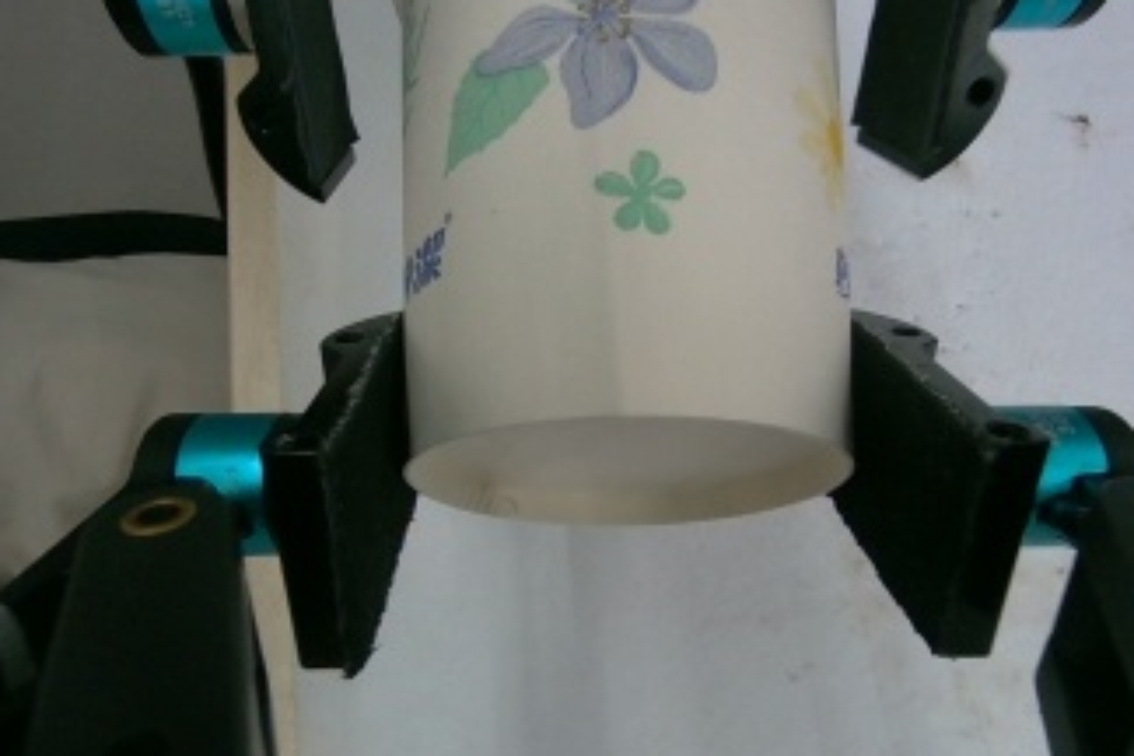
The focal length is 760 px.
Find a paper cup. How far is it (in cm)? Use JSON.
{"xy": [628, 271], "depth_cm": 7.8}
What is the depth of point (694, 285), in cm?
7.8
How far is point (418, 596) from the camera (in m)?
0.190
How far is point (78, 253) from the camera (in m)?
0.413
